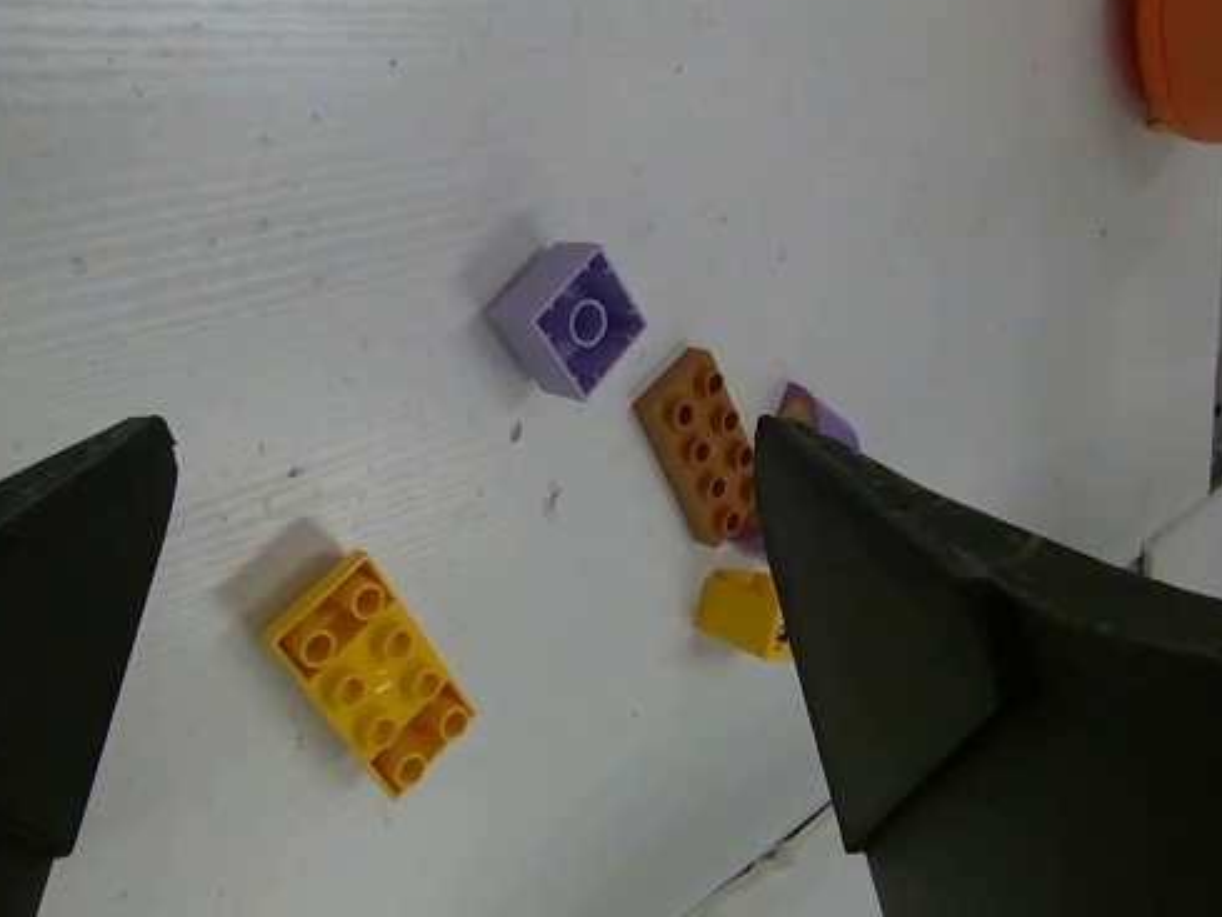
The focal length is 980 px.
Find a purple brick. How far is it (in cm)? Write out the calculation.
Position in the image: (568, 318)
Opposite edges: (522, 269), (614, 361)
Span in the image = sqrt((614 - 522)^2 + (361 - 269)^2) = 130 px
True span: about 3.7 cm
Distance from the camera = focal length * true span / span in the image = 980 * 3.7 / 130 = 27.9 cm
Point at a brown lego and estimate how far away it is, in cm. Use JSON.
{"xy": [690, 418], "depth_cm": 31.4}
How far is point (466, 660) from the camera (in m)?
0.287
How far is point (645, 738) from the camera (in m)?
0.338
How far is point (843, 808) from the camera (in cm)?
11.5
